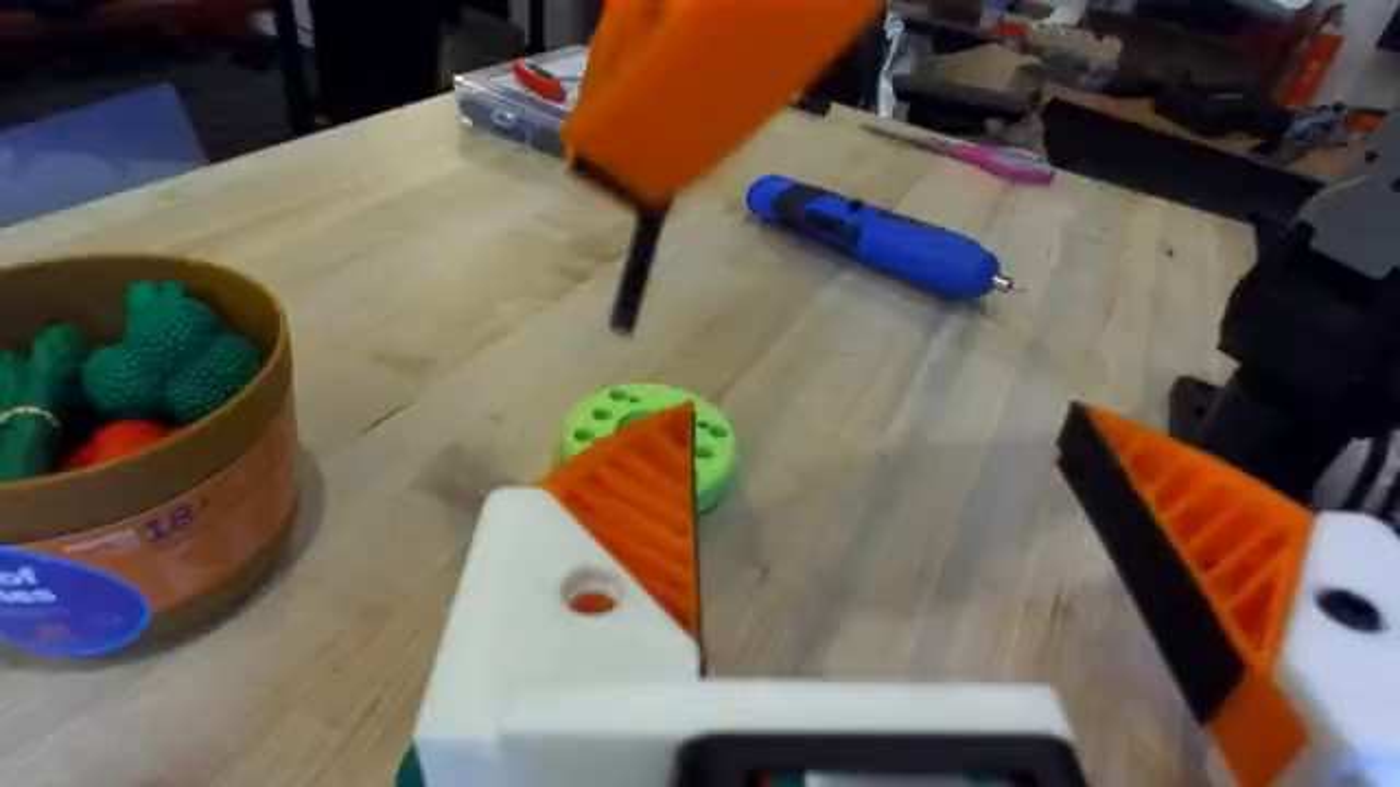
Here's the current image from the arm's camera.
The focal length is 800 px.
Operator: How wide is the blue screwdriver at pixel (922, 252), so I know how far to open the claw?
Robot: Probably around 4.2 centimetres.
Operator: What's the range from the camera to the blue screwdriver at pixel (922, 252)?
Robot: It's roughly 57.9 centimetres from the lens.
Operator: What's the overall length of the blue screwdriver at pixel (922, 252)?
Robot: Looks like 21.9 centimetres.
